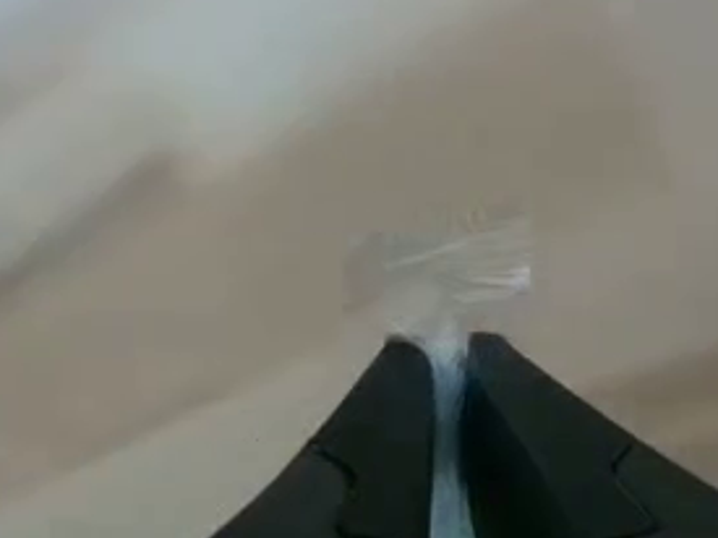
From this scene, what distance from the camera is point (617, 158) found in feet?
0.498

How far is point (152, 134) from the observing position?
0.659 feet

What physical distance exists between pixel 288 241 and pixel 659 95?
82mm

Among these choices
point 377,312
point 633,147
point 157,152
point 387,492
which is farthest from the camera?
point 157,152

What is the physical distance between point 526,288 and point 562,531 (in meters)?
0.097

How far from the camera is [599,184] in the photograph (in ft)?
0.505

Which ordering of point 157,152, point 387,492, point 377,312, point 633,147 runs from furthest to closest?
point 157,152, point 377,312, point 633,147, point 387,492

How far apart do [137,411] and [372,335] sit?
0.225ft

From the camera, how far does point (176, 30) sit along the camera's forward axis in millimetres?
195

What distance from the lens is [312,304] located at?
0.605 feet

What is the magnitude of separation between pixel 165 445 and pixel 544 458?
14.9cm

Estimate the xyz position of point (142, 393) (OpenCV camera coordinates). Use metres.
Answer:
(-0.052, 0.030, 0.209)

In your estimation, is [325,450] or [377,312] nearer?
[325,450]

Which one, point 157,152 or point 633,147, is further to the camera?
point 157,152

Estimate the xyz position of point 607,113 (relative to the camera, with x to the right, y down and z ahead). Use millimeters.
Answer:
(45, -28, 152)

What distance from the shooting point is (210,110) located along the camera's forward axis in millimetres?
193

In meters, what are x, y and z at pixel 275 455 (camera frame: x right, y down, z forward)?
(-0.019, 0.042, 0.192)

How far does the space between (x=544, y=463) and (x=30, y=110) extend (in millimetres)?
186

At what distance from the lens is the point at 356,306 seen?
17.9cm

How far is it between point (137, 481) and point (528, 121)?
12.9cm

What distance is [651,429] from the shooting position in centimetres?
15.3

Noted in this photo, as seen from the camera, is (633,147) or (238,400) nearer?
(633,147)

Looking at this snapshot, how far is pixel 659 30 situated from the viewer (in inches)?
5.77
